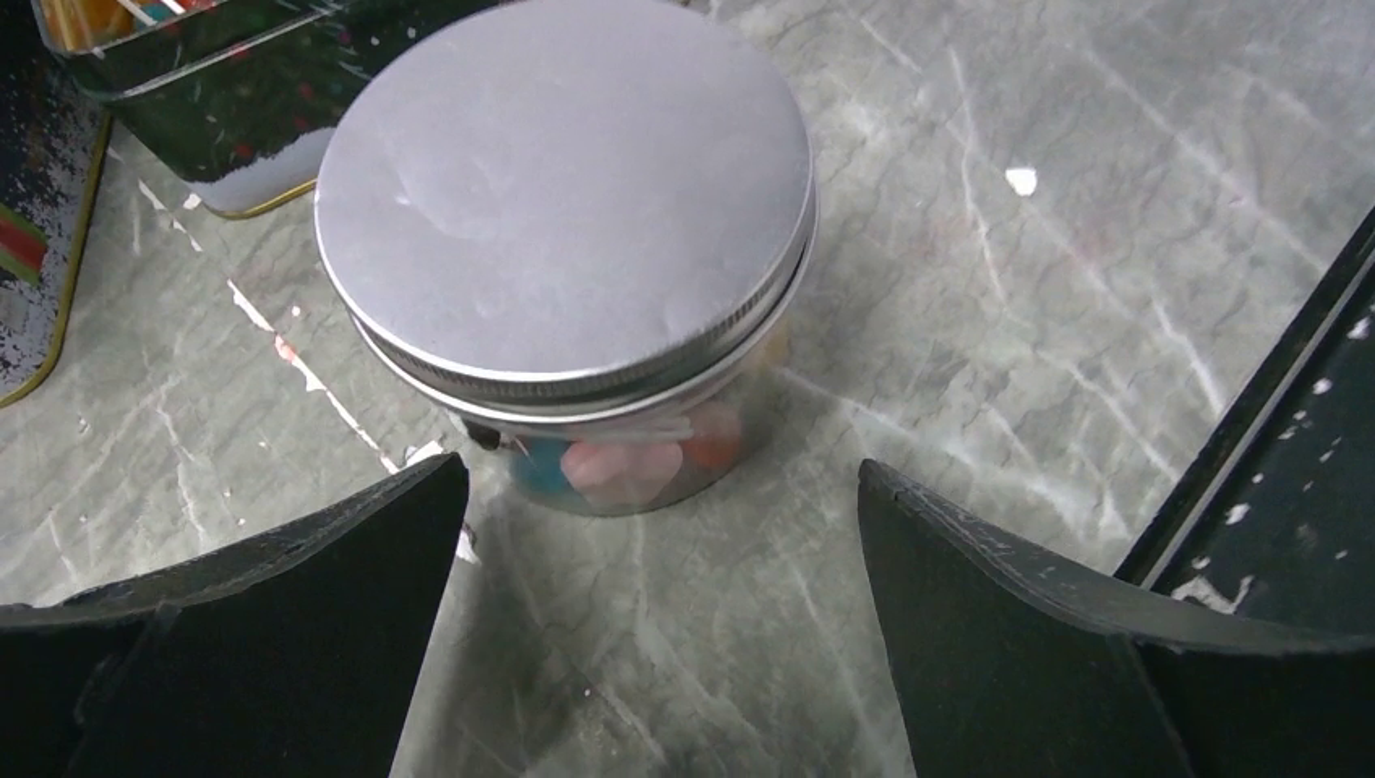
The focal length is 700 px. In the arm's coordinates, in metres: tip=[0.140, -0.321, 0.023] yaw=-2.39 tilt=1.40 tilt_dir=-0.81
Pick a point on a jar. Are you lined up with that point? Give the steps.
Jar: at (565, 193)
Going straight down, the gripper lands at: (657, 475)
Offset right in the image ≈ -0.011 m
Offset up in the image ≈ 0.024 m
Image right, in the arm's axes = (cos(yaw), sin(yaw)) = (cos(-2.39), sin(-2.39)) = (-0.731, -0.683)
Image up, in the arm's axes = (-sin(yaw), cos(yaw)) = (0.683, -0.731)
Move = offset right · image right + offset up · image up = -0.011 · (-0.731, -0.683) + 0.024 · (0.683, -0.731) = (0.024, -0.010) m
New position = tip + move = (0.140, -0.321) + (0.024, -0.010) = (0.164, -0.331) m
Distance to move = √(0.024² + (-0.010)²) = 0.026 m
Lined up (within 0.02 m)? 0.026 ≥ 0.02, so no
